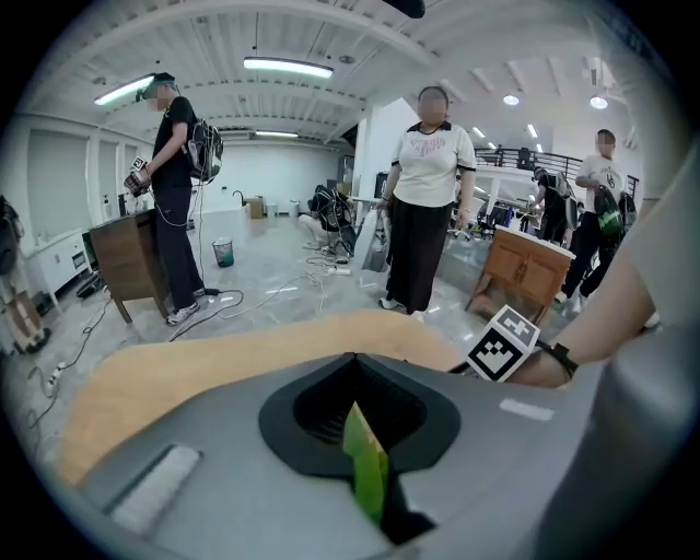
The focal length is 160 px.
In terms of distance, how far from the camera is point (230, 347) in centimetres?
32.1

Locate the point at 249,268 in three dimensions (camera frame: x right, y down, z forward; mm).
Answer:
(-1112, -81, 1625)

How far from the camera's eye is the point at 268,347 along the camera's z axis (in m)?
0.343

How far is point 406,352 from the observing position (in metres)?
0.368

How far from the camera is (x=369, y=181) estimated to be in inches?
112.09

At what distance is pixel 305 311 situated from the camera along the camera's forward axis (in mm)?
1134

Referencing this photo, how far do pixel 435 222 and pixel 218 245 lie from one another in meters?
2.004

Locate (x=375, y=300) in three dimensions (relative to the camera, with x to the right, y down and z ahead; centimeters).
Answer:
(19.7, 20.3, 135.3)

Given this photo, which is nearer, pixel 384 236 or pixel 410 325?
pixel 410 325

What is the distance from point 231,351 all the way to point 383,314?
42.0 cm

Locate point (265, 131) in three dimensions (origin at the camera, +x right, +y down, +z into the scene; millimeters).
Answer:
(-2300, -3827, 3218)

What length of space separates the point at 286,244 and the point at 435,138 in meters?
2.328

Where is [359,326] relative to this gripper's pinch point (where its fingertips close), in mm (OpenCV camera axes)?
(12, 85, 329)

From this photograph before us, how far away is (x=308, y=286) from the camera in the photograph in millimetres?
1440

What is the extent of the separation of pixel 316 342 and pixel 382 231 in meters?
0.919

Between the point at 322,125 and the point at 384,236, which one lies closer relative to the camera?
the point at 384,236

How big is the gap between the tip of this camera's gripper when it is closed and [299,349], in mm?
300

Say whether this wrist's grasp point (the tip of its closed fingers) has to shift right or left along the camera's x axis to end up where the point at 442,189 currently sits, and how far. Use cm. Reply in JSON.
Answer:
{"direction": "right", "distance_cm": 47.5}

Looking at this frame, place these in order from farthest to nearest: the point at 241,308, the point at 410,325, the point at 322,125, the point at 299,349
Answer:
the point at 322,125
the point at 241,308
the point at 410,325
the point at 299,349

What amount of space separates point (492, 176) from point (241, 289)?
8528mm

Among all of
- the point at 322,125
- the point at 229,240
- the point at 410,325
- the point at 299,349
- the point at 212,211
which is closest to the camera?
the point at 299,349

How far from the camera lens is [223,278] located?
1387mm

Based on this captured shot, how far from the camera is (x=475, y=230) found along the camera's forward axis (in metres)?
4.219

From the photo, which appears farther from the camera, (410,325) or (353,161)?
(353,161)

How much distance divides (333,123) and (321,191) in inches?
121.26

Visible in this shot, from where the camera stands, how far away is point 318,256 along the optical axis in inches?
82.56

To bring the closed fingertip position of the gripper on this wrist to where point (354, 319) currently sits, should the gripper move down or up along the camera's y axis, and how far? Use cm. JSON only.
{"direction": "down", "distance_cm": 7.3}
